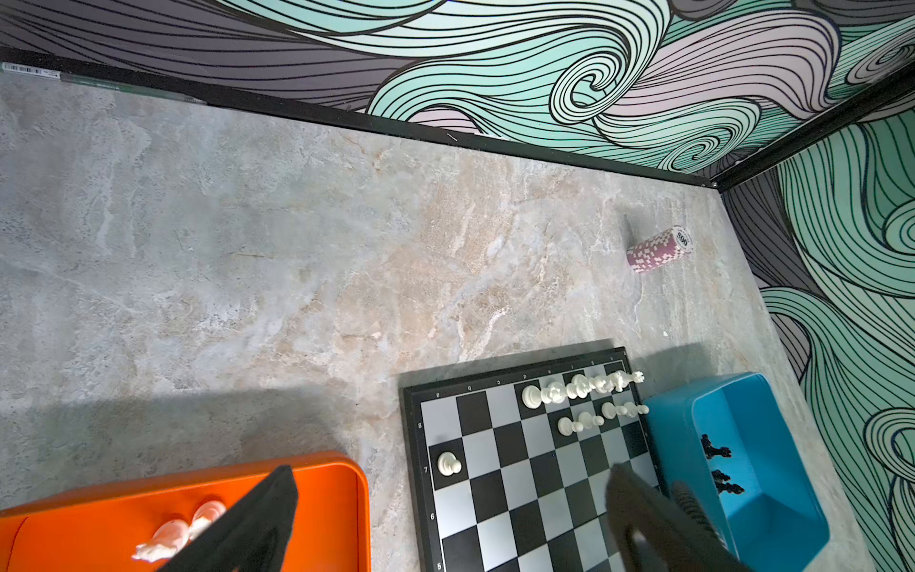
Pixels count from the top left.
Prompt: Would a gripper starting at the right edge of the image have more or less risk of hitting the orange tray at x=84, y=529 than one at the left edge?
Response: Less.

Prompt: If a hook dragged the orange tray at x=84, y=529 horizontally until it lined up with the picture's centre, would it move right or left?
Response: Right.

